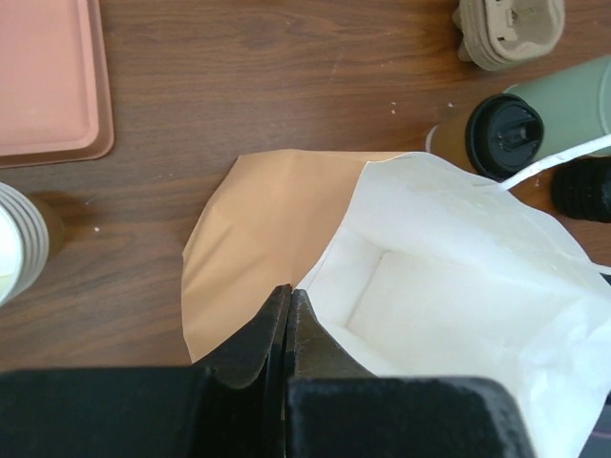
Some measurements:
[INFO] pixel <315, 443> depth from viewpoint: 3.0 cm
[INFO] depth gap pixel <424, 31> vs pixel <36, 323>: 10.6 cm
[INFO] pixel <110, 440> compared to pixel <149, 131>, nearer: pixel <110, 440>
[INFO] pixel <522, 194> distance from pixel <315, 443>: 58.0 cm
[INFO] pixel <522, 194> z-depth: 52.3 cm
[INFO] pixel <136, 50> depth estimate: 34.7 cm
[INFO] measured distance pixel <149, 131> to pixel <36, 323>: 20.8 cm
